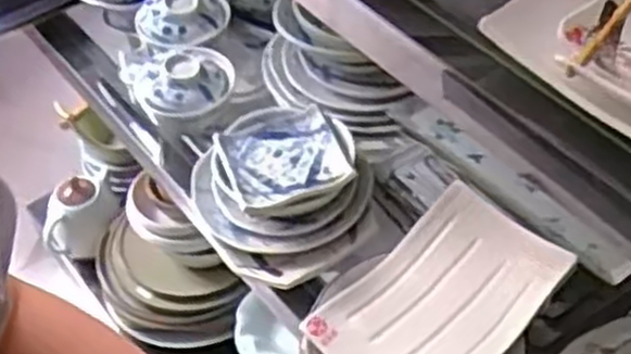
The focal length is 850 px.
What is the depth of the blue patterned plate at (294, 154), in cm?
91.2
